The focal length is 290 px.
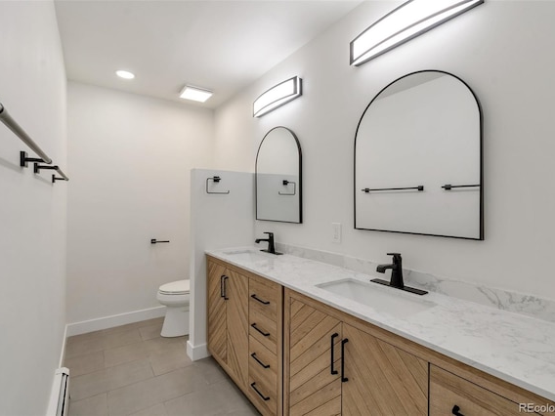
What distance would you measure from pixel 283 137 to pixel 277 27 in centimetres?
82

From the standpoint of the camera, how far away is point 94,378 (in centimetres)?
216

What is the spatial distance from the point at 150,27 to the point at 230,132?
1474 millimetres

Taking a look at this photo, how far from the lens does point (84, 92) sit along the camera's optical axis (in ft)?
9.83

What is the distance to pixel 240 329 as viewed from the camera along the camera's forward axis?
2.00 m

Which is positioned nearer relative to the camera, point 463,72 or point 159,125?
point 463,72

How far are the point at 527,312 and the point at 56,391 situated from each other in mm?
2366

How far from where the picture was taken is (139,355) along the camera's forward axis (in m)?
2.49

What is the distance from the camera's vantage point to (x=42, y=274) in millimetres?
1381

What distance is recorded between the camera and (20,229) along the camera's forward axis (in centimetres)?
99

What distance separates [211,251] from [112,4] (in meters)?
1.91

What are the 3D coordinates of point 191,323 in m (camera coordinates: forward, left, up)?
(2.53, 0.77, -1.02)

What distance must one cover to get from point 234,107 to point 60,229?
216 cm

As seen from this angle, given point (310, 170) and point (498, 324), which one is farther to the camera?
point (310, 170)

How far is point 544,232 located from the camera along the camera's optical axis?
1153 mm

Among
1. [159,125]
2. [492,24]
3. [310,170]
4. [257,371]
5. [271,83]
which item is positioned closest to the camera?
[492,24]

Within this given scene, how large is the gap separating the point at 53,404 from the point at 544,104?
264cm

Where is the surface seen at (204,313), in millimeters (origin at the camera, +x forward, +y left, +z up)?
(2524, 644, -935)

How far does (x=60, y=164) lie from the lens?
7.37ft

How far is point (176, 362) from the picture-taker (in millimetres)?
2395

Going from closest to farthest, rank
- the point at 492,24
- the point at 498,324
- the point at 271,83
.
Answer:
the point at 498,324
the point at 492,24
the point at 271,83

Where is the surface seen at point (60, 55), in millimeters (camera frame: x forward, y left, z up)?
(2174, 1677, 1178)

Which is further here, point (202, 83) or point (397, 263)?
point (202, 83)
